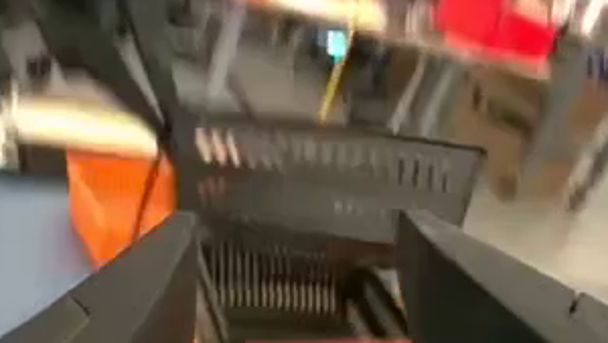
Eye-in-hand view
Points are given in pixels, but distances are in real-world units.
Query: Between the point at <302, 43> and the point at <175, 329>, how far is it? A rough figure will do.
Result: 174 inches
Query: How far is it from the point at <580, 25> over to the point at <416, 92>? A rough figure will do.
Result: 32 inches
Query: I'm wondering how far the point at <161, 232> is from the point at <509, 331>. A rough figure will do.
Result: 2 inches
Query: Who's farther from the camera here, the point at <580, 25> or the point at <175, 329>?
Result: The point at <580, 25>
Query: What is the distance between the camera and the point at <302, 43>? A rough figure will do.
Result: 173 inches
